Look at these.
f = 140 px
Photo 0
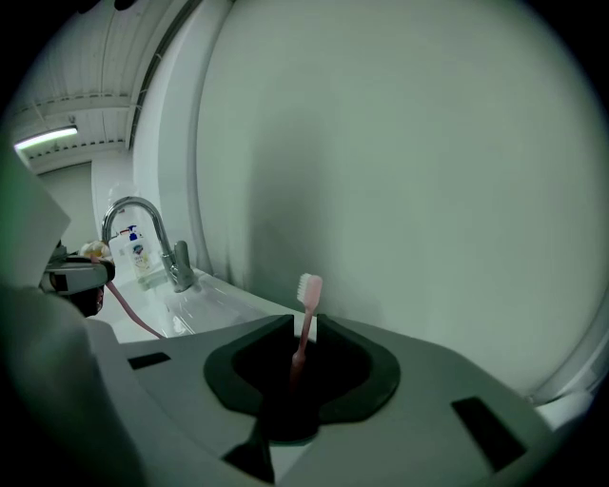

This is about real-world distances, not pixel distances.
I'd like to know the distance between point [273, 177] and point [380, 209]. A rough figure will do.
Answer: Approx. 24 centimetres.
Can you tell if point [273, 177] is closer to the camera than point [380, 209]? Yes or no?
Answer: No.
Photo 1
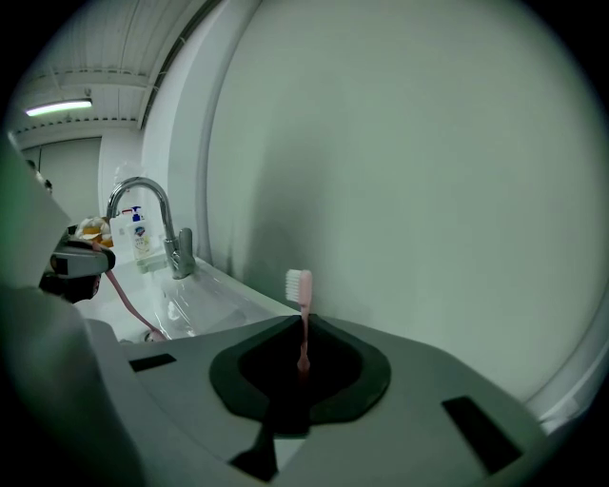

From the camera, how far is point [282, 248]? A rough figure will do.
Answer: Approx. 36 centimetres.
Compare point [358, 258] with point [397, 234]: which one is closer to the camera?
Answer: Point [397, 234].
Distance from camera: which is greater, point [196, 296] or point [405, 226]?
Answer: Point [196, 296].
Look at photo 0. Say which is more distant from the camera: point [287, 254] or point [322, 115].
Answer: Point [287, 254].
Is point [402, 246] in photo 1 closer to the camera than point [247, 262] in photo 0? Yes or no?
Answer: Yes.
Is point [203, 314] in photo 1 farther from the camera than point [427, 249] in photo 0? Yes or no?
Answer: Yes.
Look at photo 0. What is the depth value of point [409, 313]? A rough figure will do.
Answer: Approx. 24 centimetres.
